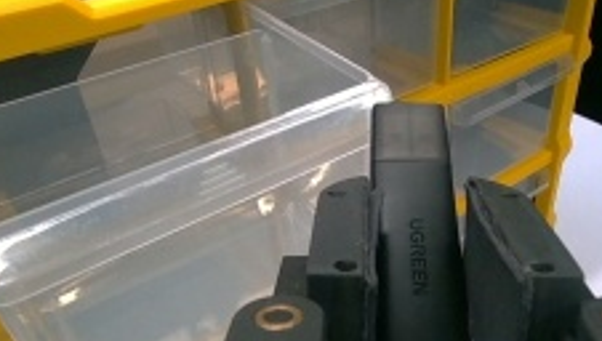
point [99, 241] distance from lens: 13.6 cm
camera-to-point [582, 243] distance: 51.3 cm
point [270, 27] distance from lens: 22.1 cm
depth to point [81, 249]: 13.4 cm
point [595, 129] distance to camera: 66.8 cm
